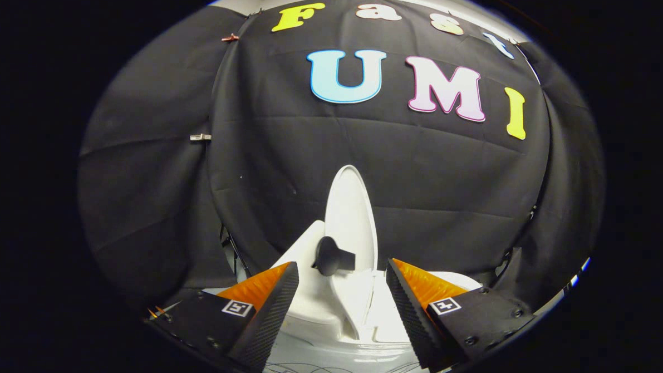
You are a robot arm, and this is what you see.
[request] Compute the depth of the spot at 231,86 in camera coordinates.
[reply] 652 mm
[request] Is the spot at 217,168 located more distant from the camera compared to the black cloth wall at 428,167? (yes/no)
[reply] yes
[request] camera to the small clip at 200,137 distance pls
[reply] 654 mm
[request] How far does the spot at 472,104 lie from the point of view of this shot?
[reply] 519 mm
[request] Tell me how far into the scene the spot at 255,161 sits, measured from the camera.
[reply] 764 mm
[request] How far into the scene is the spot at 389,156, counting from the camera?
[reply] 667 mm
